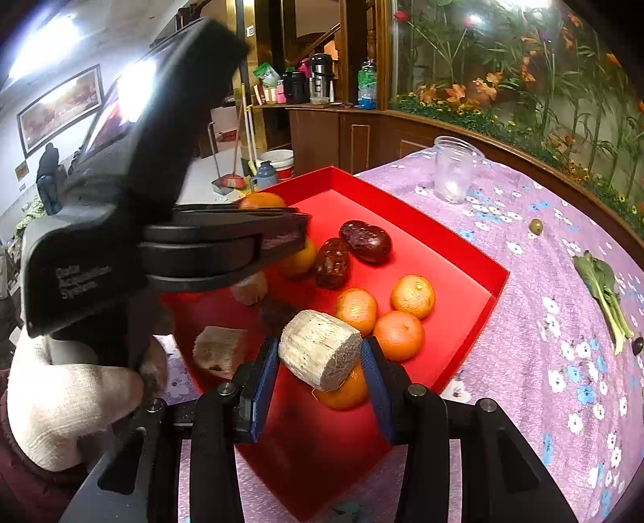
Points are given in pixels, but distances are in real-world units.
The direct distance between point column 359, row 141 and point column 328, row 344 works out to 147.1 cm.
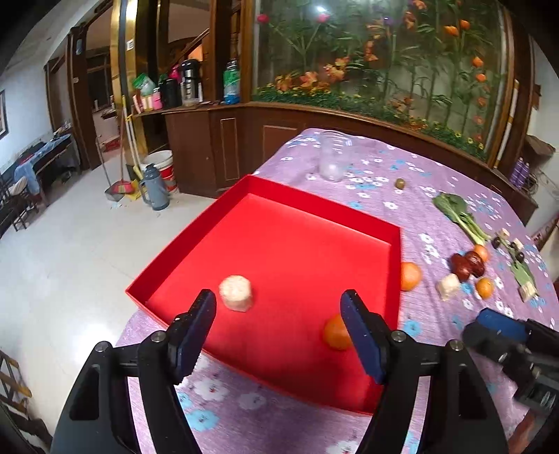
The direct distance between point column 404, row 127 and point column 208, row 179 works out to 143.4 cm.
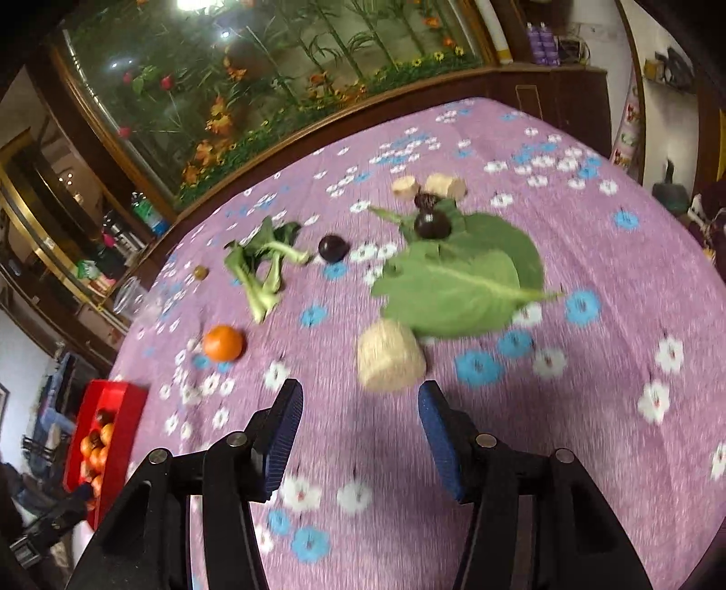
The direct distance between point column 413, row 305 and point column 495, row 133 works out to 30.7 cm.
